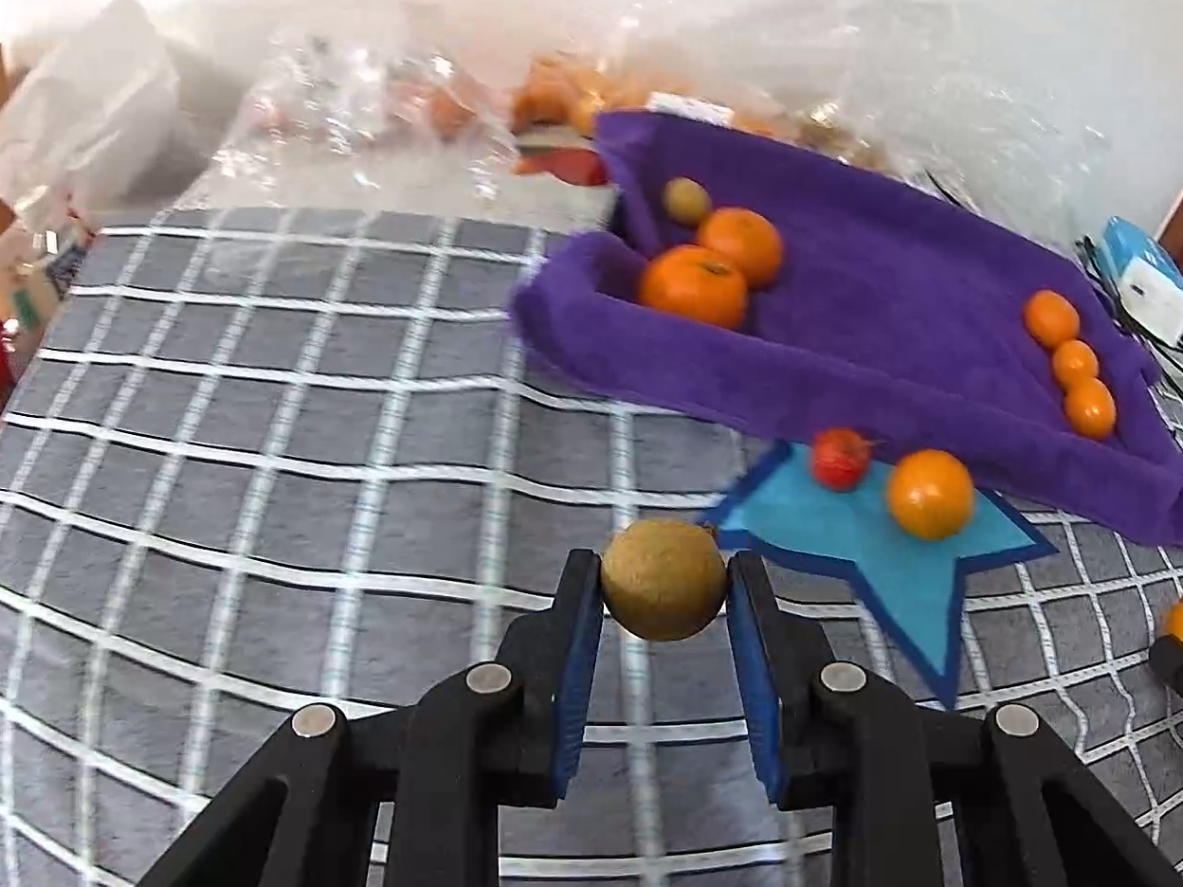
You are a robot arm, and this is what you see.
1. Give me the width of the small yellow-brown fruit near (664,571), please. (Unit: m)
about 0.024 metres
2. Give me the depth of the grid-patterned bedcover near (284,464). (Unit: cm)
about 16.8 centimetres
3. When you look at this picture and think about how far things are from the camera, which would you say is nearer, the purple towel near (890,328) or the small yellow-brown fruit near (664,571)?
the small yellow-brown fruit
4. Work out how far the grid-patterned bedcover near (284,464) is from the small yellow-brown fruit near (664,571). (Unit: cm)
about 14.4 centimetres
